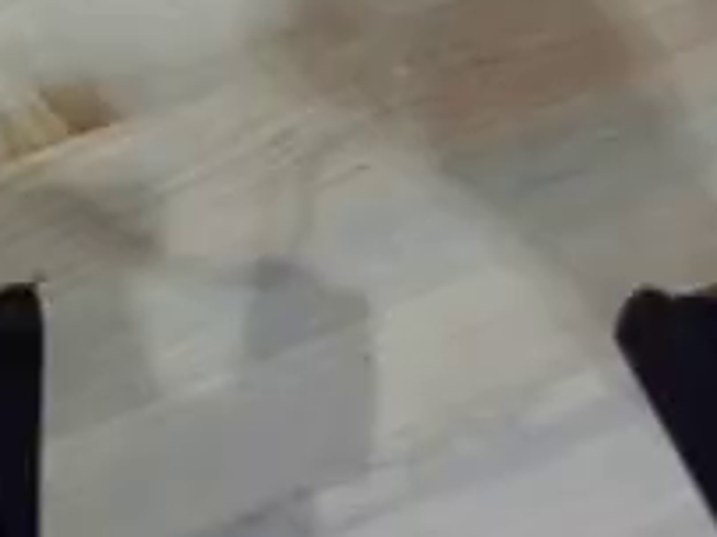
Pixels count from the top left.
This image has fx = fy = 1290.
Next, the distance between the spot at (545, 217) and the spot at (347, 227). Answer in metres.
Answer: approximately 0.072 metres
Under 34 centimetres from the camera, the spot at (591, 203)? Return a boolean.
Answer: false
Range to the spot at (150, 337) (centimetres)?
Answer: approximately 42.7 centimetres
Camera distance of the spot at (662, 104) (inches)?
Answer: approximately 19.5 inches
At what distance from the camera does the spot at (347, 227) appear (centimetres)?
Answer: approximately 45.3 centimetres
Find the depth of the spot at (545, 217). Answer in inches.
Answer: approximately 18.8 inches
